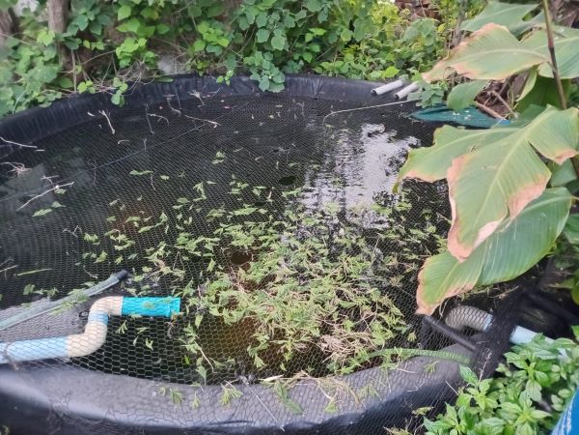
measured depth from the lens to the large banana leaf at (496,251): 152 cm
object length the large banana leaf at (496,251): 44 cm
